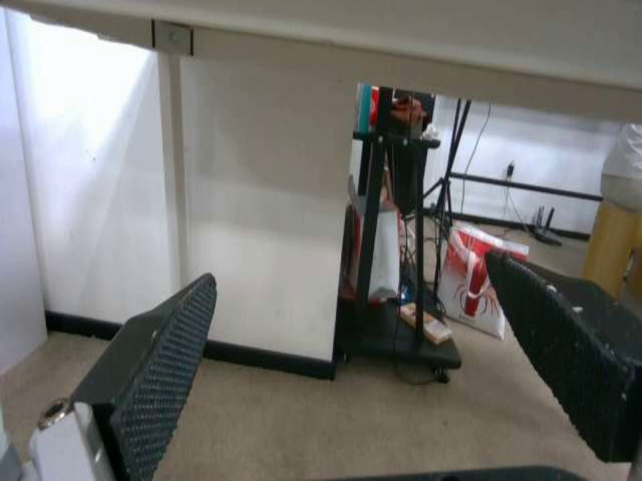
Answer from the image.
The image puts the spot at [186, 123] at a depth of 0.83 metres.
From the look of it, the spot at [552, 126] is 2.72 metres from the camera.
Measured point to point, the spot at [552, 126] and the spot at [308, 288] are 2.80 metres apart.
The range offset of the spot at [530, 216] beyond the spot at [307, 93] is 2.09 metres.
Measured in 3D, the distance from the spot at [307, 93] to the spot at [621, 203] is 1.93 metres.
